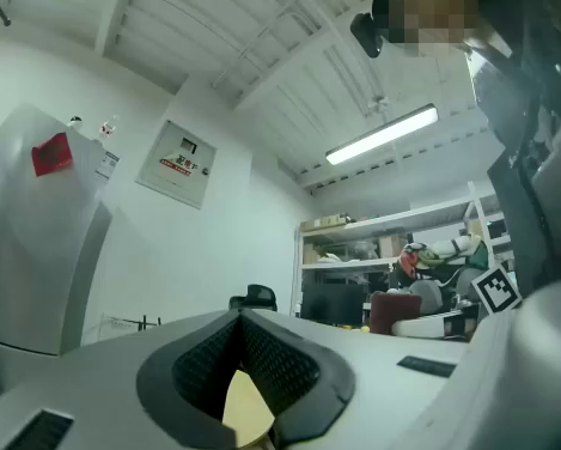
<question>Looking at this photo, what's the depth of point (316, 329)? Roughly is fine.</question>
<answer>Close to 0.09 meters.</answer>
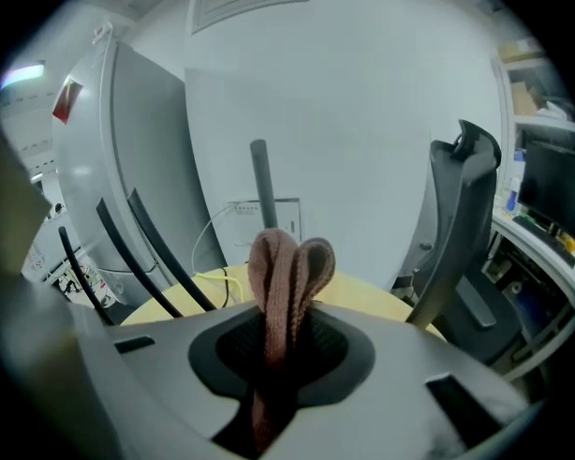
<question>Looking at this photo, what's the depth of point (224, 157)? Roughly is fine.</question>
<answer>Close to 0.45 meters.</answer>
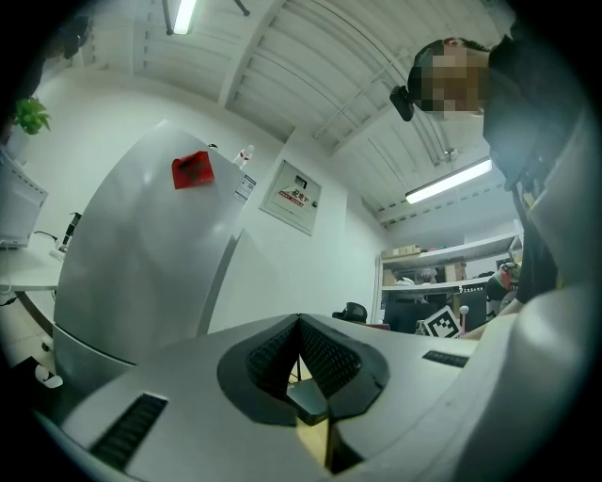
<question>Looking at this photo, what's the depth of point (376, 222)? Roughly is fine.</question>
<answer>Close to 2.42 meters.</answer>
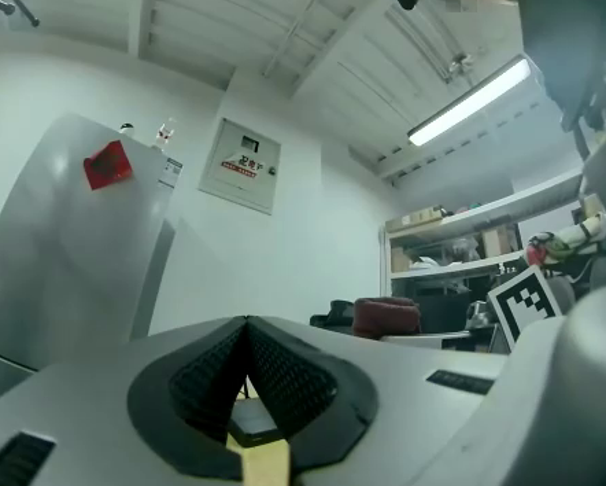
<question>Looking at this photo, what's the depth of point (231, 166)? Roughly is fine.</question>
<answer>Close to 1.12 meters.</answer>
